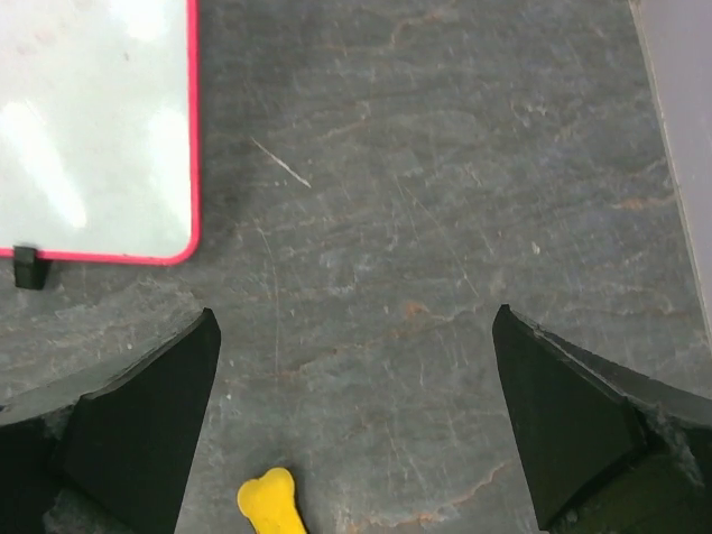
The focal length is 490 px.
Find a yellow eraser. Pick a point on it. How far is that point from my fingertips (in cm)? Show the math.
Where the fingertips would meet: at (355, 321), depth ≈ 15.0 cm
Yellow eraser: at (266, 494), depth ≈ 30.6 cm
Ahead = object depth − fingertip depth = 30.6 − 15.0 = 15.6 cm
Right of the fingertips ≈ -5.8 cm
Down from the fingertips ≈ 12.8 cm
Straight-line distance = √(ahead² + right² + down²) = √(15.6² + (-5.8)² + 12.8²) = 21.0 cm
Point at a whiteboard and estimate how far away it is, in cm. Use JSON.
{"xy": [44, 82], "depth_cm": 29.6}
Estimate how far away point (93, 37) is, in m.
0.290
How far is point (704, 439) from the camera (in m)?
0.060
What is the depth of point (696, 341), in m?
0.406
